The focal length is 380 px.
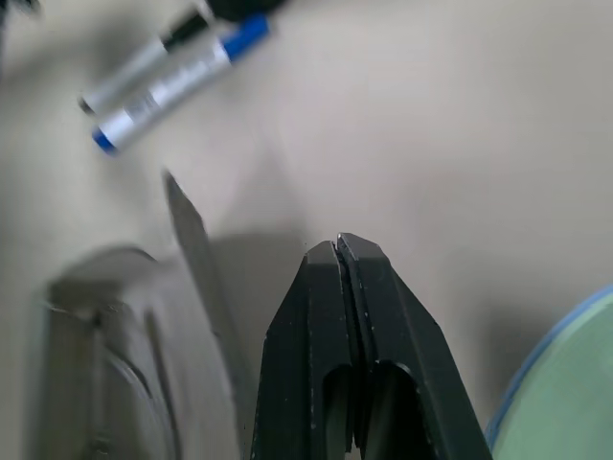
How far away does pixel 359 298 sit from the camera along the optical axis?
0.228ft

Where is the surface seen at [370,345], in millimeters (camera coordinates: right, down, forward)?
(11, 19, 62)

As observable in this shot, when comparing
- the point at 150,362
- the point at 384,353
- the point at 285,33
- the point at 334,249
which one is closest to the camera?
the point at 384,353

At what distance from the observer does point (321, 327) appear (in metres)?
0.063

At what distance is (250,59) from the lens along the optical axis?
0.214 meters

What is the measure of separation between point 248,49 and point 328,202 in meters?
0.119

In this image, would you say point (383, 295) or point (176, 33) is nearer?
point (383, 295)

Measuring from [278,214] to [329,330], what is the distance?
0.102m

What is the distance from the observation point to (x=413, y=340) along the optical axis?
0.062 metres

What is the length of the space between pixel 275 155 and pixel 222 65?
0.082m

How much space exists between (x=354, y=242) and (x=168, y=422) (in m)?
0.109

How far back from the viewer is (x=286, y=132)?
18.2 cm

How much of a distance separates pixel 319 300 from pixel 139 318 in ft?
0.418

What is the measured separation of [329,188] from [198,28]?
0.159m

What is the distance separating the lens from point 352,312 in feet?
0.230

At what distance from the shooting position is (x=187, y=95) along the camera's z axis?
21.8cm

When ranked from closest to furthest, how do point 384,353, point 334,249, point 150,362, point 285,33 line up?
1. point 384,353
2. point 334,249
3. point 150,362
4. point 285,33

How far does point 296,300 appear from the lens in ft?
0.232

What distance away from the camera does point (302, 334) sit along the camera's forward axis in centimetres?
6.4

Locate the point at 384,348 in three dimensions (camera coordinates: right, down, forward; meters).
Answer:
(0.013, 0.019, 0.060)

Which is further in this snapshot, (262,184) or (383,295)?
(262,184)

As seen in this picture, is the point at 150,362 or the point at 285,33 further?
the point at 285,33

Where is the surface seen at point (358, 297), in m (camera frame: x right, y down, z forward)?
(0.011, 0.012, 0.070)
